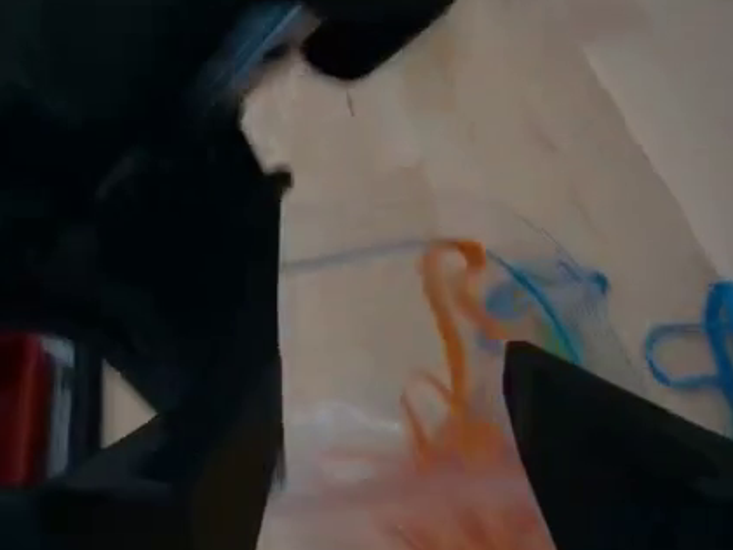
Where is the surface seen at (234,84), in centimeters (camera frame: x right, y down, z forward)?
(-2.5, -3.5, 10.3)

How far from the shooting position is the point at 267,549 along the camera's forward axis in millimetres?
369

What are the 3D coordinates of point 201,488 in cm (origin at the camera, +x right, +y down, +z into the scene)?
(-1.8, 2.4, 6.2)

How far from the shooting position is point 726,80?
331 mm

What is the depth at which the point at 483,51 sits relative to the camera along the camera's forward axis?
0.429m

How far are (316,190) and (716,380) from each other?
0.306m

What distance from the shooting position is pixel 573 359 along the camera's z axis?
0.318 metres

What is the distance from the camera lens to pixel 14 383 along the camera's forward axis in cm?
123.6

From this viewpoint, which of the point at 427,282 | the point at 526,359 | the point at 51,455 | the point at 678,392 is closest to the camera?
the point at 526,359

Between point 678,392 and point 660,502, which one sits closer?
point 660,502

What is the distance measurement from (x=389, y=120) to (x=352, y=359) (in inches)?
7.60

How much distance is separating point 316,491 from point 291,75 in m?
0.372

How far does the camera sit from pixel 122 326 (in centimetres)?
12.6

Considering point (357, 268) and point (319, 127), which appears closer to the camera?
point (357, 268)

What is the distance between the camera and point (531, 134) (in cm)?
38.2

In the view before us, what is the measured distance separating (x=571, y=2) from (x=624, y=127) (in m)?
0.118

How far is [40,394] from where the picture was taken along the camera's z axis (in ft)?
3.877

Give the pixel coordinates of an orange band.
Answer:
[451, 326]
